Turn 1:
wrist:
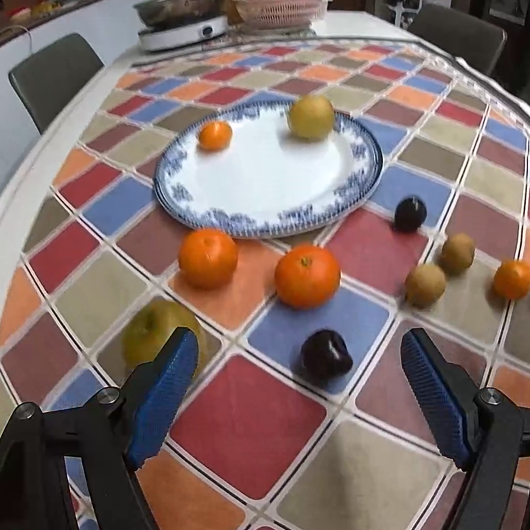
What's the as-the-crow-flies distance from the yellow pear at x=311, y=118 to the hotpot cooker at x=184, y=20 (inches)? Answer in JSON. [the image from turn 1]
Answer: {"result_in": 23.9}
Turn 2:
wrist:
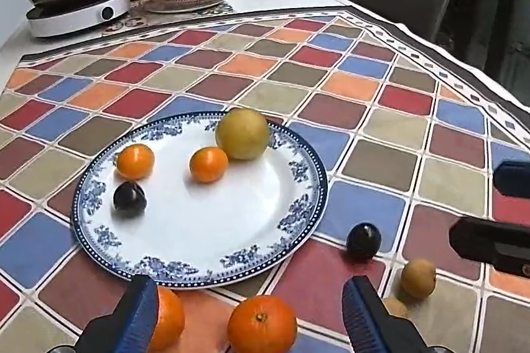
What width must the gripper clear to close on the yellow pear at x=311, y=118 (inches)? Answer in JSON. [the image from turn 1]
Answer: {"result_in": 1.8}
